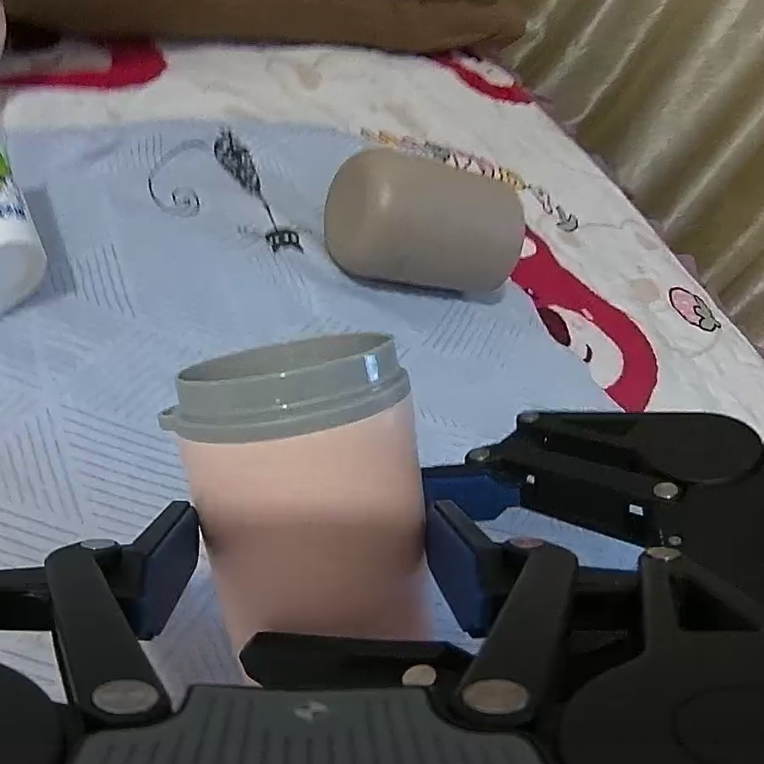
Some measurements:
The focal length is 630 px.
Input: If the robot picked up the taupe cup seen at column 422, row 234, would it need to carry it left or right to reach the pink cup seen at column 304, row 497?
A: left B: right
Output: A
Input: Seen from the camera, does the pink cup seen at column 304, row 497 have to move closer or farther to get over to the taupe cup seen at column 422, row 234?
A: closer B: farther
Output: B
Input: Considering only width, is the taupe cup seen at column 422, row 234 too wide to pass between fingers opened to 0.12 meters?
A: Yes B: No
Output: B
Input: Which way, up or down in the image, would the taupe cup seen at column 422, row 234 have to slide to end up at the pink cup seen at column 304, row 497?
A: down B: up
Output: A
